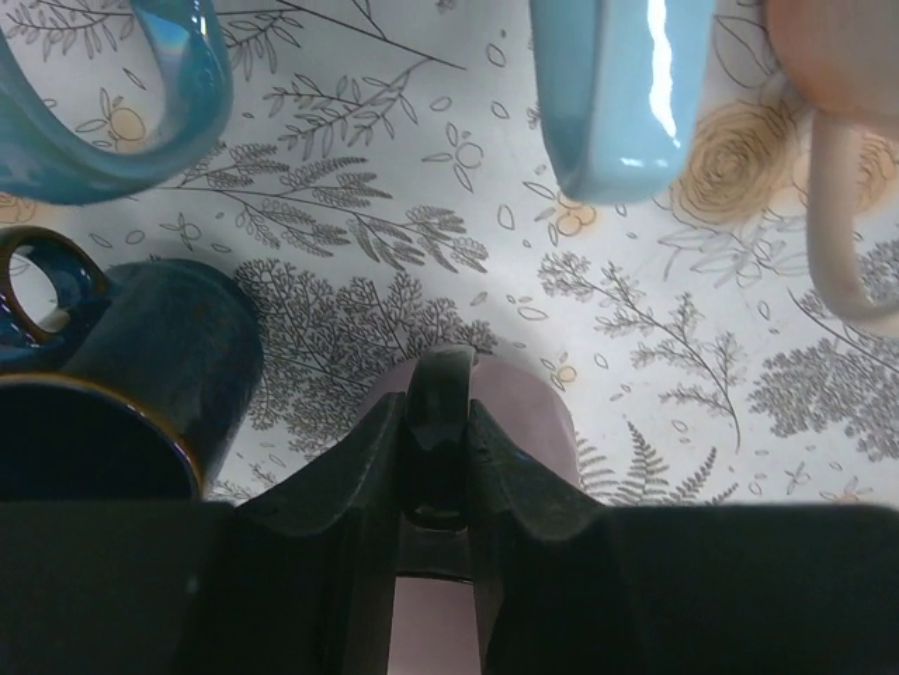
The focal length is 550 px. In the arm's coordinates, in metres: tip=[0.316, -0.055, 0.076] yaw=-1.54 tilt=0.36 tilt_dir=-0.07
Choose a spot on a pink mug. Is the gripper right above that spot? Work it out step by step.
Pink mug: at (835, 45)
Spot straight below the gripper: (433, 409)
Error right in the picture ≈ 0.093 m
Error up in the picture ≈ 0.087 m
Picture right, in the arm's axes = (cos(yaw), sin(yaw)) = (cos(-1.54), sin(-1.54)) = (0.031, -1.000)
Picture up, in the arm's axes = (-sin(yaw), cos(yaw)) = (1.000, 0.031)
Move = error right × picture right + error up × picture up = 0.093 × (0.031, -1.000) + 0.087 × (1.000, 0.031) = (0.090, -0.090) m
Goal = tip + move = (0.316, -0.055) + (0.090, -0.090) = (0.406, -0.145) m
Distance to move = √(0.090² + (-0.090)²) = 0.127 m
Lined up (within 0.02 m)? 0.127 ≥ 0.02, so no
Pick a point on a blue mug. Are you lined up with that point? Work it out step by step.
Blue mug: at (48, 165)
Spot straight below the gripper: (433, 409)
Error right in the picture ≈ -0.059 m
Error up in the picture ≈ 0.073 m
Picture right, in the arm's axes = (cos(yaw), sin(yaw)) = (cos(-1.54), sin(-1.54)) = (0.031, -1.000)
Picture up, in the arm's axes = (-sin(yaw), cos(yaw)) = (1.000, 0.031)
Move = error right × picture right + error up × picture up = -0.059 × (0.031, -1.000) + 0.073 × (1.000, 0.031) = (0.071, 0.061) m
Goal = tip + move = (0.316, -0.055) + (0.071, 0.061) = (0.387, 0.006) m
Distance to move = √(0.071² + 0.061²) = 0.094 m
Lined up (within 0.02 m)? 0.094 ≥ 0.02, so no
